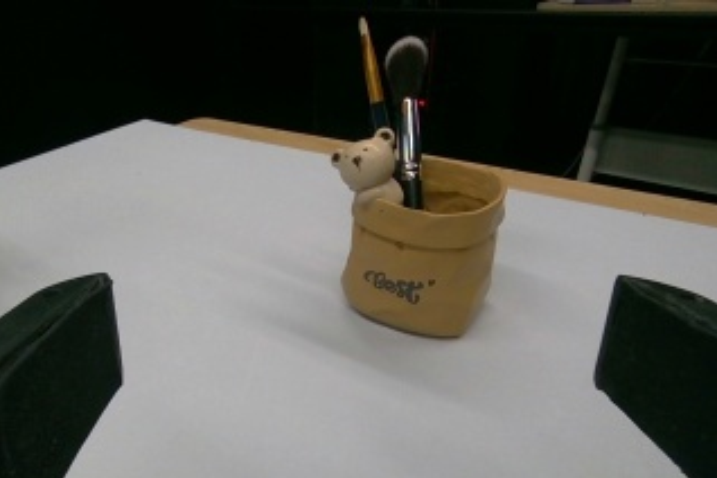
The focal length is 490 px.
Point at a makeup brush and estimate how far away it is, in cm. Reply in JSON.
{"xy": [406, 55], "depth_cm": 27.0}
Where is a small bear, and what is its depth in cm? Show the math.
Location: (364, 161)
Opposite edges: (362, 141), (370, 199)
Span in pixels = √((370 − 362)² + (199 − 141)²) = 59 px
Actual span ≈ 2.8 cm
Distance = focal length × actual span ÷ span in pixels = 490 × 2.8 ÷ 59 = 23.3 cm
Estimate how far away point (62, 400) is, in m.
0.070
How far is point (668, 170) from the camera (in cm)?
144.6
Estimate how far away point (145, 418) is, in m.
0.234
